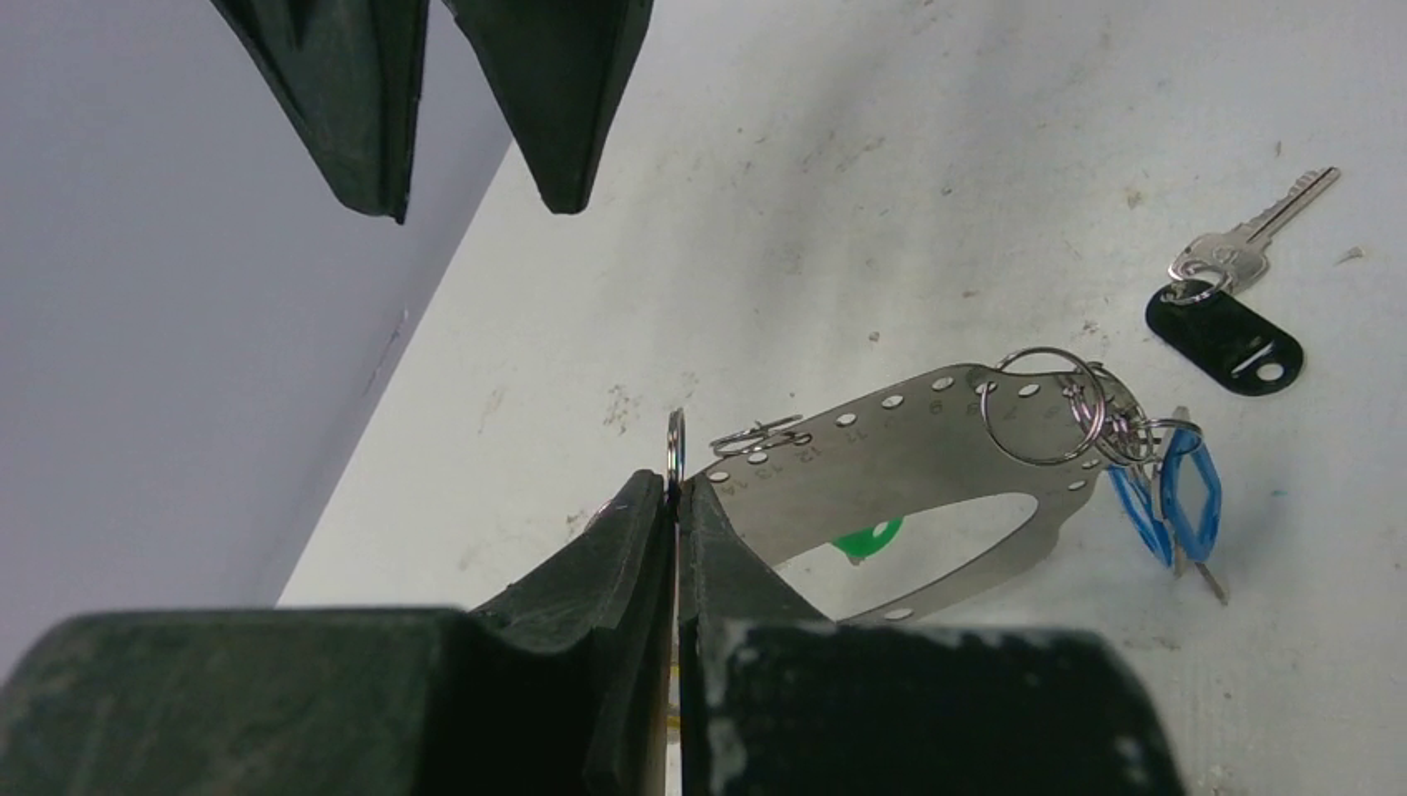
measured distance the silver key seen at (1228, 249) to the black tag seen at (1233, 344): 4 cm
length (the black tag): 5 cm
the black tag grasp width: 2 cm
